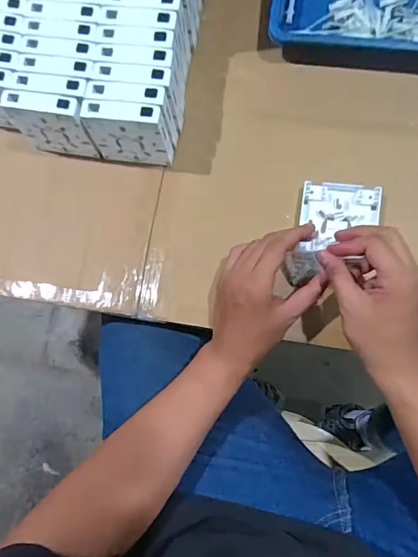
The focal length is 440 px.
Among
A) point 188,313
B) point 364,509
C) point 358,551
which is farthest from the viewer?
point 188,313

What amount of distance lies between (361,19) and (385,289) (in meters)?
0.350

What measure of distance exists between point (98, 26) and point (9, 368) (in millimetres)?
1051

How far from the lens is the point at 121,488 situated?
348mm

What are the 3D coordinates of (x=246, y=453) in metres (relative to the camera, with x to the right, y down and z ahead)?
(0.039, 0.182, 0.430)

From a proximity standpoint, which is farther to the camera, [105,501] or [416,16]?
[416,16]

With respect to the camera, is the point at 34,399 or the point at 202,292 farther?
the point at 34,399

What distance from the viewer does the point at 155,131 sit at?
1.632 ft

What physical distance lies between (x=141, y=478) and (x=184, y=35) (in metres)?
0.487

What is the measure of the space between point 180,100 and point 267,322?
0.297 meters

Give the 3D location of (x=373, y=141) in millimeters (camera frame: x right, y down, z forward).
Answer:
(189, -153, 534)

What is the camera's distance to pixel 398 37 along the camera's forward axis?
55.0 cm

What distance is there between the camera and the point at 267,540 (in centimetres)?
34.2

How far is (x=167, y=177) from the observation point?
0.563 metres

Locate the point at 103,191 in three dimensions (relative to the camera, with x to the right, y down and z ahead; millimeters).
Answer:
(-135, -107, 578)

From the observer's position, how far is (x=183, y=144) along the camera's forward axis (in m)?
0.568

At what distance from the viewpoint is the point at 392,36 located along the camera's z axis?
55.2 centimetres

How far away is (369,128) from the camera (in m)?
0.536

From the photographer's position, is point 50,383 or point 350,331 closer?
point 350,331

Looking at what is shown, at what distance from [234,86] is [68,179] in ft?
0.788

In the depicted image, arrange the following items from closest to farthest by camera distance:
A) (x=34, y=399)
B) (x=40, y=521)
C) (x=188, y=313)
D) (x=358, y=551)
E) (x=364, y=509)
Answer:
1. (x=40, y=521)
2. (x=358, y=551)
3. (x=364, y=509)
4. (x=188, y=313)
5. (x=34, y=399)

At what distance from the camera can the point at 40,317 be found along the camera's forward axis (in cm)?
131.2

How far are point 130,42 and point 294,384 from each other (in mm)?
1007
